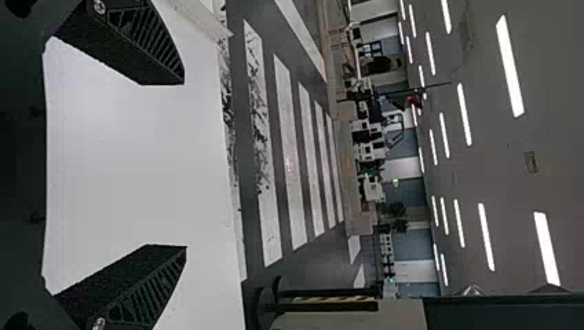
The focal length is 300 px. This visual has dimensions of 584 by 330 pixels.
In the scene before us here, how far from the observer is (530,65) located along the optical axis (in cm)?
318.8

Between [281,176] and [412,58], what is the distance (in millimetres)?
10847

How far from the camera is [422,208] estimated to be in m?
14.323

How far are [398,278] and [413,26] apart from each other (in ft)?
35.908

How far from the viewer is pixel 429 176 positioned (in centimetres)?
1261.5

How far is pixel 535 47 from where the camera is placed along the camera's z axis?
305.9cm

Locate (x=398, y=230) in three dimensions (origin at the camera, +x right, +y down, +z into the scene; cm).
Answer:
(495.3, 324.5, 1449.6)

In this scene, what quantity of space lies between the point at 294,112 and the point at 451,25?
4.375 meters

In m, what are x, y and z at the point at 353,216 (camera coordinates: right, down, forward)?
(1.308, 1.227, 6.924)

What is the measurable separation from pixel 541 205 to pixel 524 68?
5.185 feet

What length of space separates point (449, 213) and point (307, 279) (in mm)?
7152

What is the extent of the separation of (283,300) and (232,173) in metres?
1.306

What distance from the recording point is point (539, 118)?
316.9cm

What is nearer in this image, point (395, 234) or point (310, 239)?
point (310, 239)

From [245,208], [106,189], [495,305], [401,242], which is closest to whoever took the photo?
[106,189]

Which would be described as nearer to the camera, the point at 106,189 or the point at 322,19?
the point at 106,189

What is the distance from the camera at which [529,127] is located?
3.400 m

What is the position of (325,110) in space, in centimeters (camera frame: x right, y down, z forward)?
(59.7, -109.2, 616.0)

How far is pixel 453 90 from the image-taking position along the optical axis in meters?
6.582

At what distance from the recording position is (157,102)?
19.83 inches

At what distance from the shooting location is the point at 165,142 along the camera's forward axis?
1.669 feet

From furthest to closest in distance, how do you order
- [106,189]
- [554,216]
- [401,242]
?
1. [401,242]
2. [554,216]
3. [106,189]
